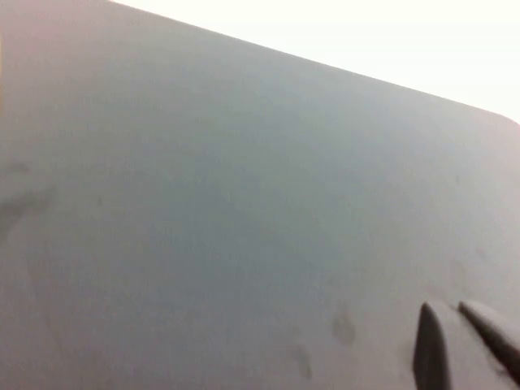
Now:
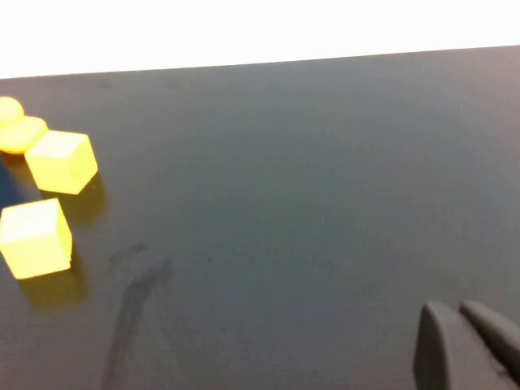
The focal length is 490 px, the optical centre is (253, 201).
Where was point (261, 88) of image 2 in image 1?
[197, 52]
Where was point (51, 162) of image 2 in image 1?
out of view
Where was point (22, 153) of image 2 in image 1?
out of view
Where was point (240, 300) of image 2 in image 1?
[122, 250]
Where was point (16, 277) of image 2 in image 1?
out of view
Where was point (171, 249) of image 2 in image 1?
[58, 179]
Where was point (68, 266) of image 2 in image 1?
out of view
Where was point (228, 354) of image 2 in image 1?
[94, 302]
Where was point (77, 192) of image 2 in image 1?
out of view
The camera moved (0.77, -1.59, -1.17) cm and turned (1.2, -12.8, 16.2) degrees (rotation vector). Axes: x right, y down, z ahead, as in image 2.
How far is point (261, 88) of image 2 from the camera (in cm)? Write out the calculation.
Same point in image 1: (197, 52)
Lens distortion: small
With the camera's turn undone = (197, 52) rotated by (-1.2, 12.8, -16.2) degrees = (268, 70)
Shift in y = 70 - 88 = -18 px
Pixels from centre = 70 - 201 = -131 px
Depth = (focal length * move down - pixels from centre * move ahead) / shift = (490 * (-1.59) - (-131) * (-1.17)) / (-18) = (-779.1 - 153.27) / (-18) = -932.37 / (-18) = 51.8 cm
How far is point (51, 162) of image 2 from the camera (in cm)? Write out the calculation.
Same point in image 1: out of view, so can't triangulate
Estimated depth ≈ 37.5 cm
